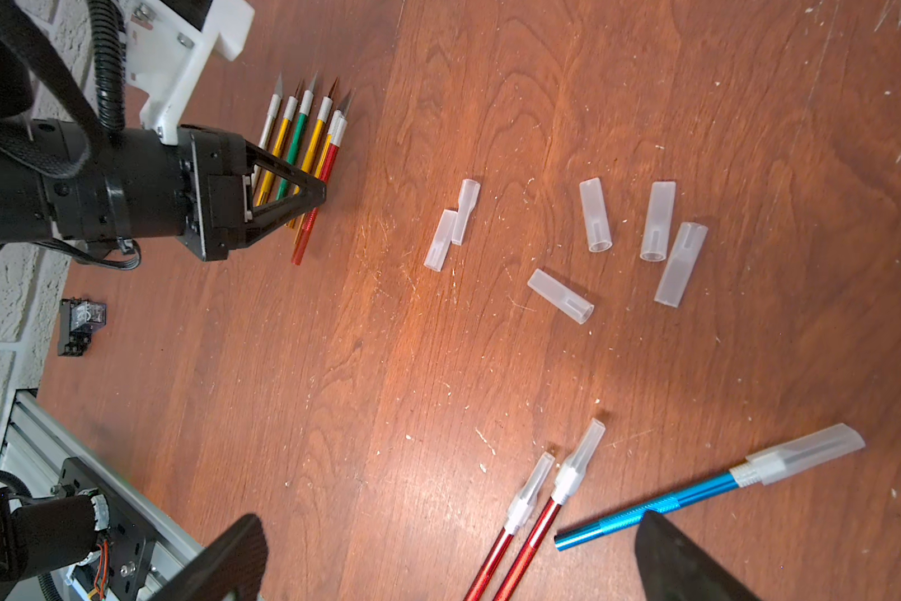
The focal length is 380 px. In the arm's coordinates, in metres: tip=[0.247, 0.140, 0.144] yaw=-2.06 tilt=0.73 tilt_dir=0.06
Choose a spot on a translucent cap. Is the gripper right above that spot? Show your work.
Translucent cap: at (572, 473)
Where the gripper would land: (555, 448)
Error right in the picture ≈ 0.011 m
Error up in the picture ≈ -0.010 m
Picture right, in the arm's axes = (cos(yaw), sin(yaw)) = (cos(-2.06), sin(-2.06)) = (-0.470, -0.883)
Picture up, in the arm's axes = (-sin(yaw), cos(yaw)) = (0.883, -0.470)
Move = error right × picture right + error up × picture up = 0.011 × (-0.470, -0.883) + (-0.010) × (0.883, -0.470) = (-0.014, -0.005) m
Goal = tip + move = (0.247, 0.140) + (-0.014, -0.005) = (0.233, 0.135) m
Distance to move = √((-0.014)² + (-0.005)²) = 0.015 m
Lined up (within 0.02 m)? 0.015 < 0.02, so yes
